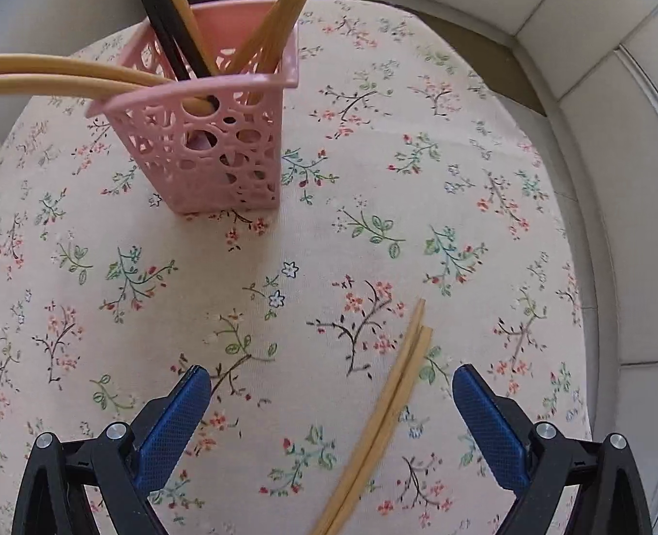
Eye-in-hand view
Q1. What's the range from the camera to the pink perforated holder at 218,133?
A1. approximately 10.3 centimetres

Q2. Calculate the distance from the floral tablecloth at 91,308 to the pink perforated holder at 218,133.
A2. approximately 13.4 centimetres

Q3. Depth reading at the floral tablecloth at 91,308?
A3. approximately 14.0 centimetres

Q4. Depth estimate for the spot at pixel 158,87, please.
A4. approximately 7.2 centimetres

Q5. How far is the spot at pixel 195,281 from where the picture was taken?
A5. approximately 15.6 centimetres

